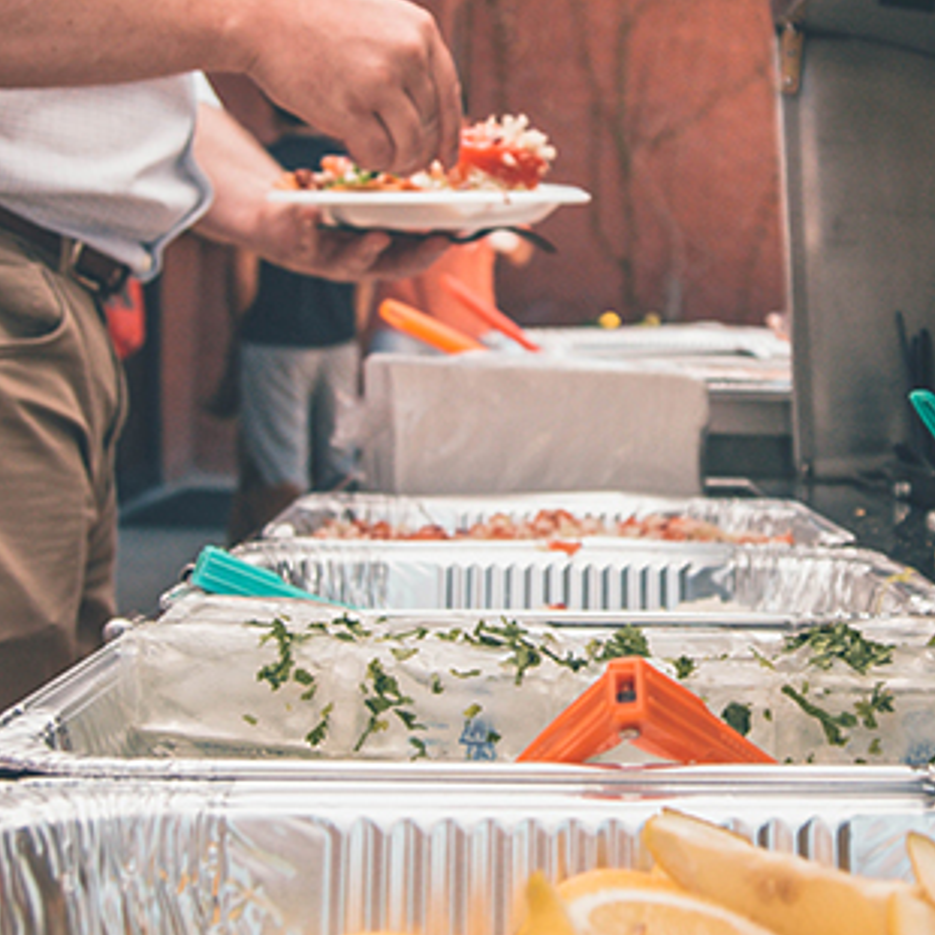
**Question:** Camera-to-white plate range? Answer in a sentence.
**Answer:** I'd say 1.17 metres.

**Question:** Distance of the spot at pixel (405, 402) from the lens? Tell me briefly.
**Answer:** Somewhere near 1.34 metres.

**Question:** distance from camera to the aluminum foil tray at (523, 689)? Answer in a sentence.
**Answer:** The depth is 0.71 metres.

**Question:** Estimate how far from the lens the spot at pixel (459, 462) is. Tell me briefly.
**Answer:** 1.35 metres.

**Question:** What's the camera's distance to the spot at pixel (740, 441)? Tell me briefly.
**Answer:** Looks like 1.57 metres.

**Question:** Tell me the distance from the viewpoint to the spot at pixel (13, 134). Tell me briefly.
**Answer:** Somewhere near 0.89 metres.

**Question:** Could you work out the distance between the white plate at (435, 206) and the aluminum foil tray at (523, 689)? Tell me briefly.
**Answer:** 0.53 metres or so.

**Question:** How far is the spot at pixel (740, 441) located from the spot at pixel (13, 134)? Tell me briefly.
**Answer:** Looks like 0.84 metres.

